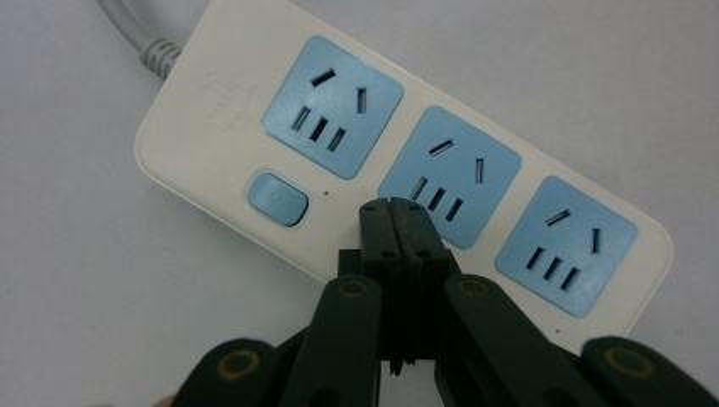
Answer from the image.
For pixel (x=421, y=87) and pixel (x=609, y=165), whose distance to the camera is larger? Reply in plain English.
My answer is pixel (x=609, y=165).
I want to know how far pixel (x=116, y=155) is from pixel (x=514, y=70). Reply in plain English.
About 16.1 centimeters.
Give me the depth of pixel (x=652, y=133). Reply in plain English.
It's roughly 14.4 centimeters from the lens.
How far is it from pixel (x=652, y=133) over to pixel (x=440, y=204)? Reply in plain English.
Roughly 9.6 centimeters.
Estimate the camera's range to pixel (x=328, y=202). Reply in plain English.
11.9 centimeters, roughly.
